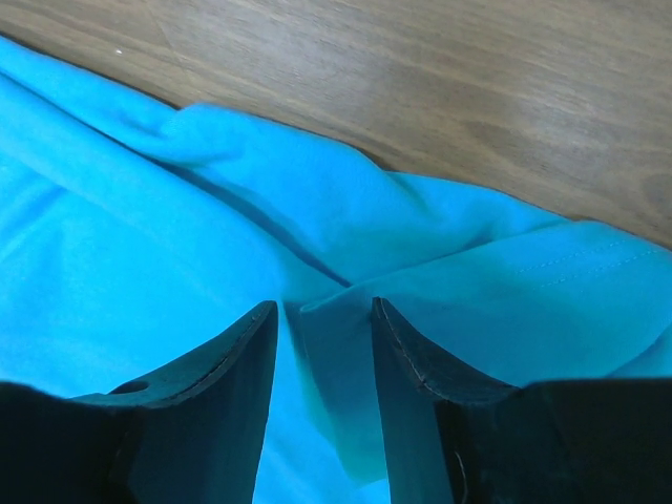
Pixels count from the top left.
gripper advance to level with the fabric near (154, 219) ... 43 millimetres
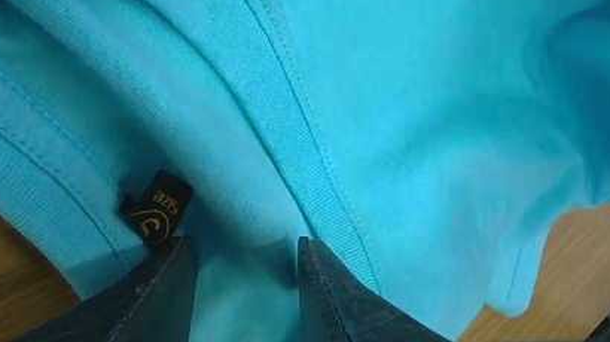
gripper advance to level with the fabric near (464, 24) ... 83 millimetres
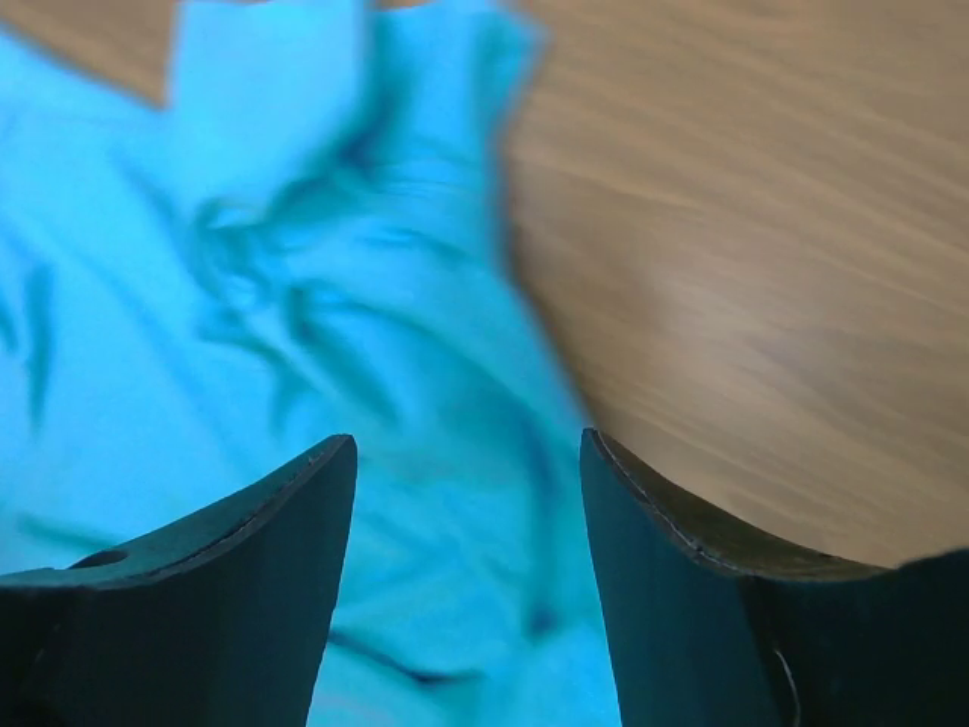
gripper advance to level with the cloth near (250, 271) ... 119 millimetres
